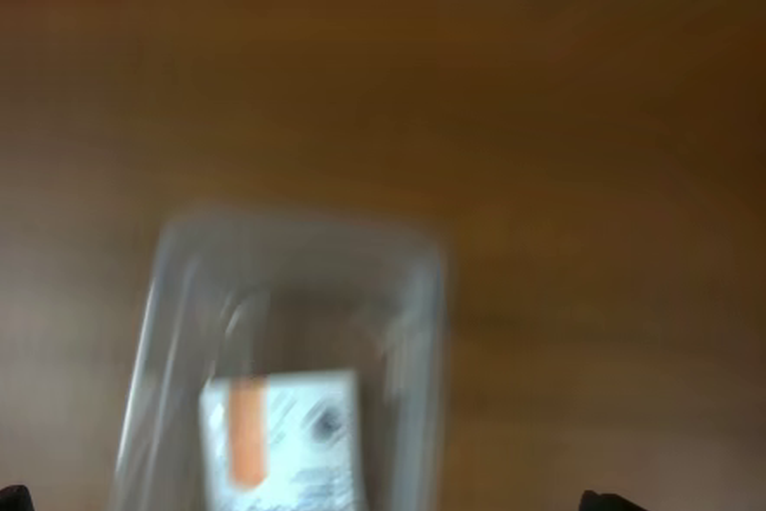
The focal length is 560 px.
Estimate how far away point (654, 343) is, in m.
0.316
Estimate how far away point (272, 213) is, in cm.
33.6
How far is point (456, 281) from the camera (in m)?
0.326
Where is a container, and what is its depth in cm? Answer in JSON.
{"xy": [288, 295], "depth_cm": 32.6}
